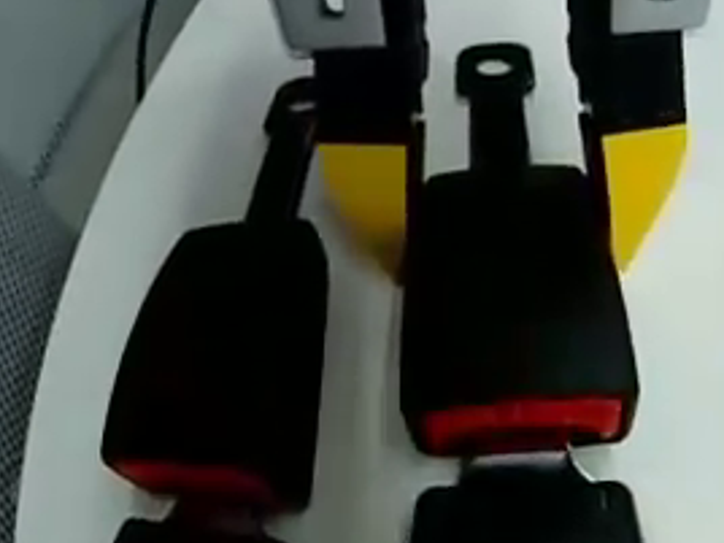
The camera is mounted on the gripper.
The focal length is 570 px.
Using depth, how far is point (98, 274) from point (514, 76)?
roughly 172 mm
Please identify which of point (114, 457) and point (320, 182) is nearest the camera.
point (114, 457)
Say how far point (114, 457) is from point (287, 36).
roughly 106 mm
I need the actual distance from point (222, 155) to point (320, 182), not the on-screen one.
roughly 49 mm
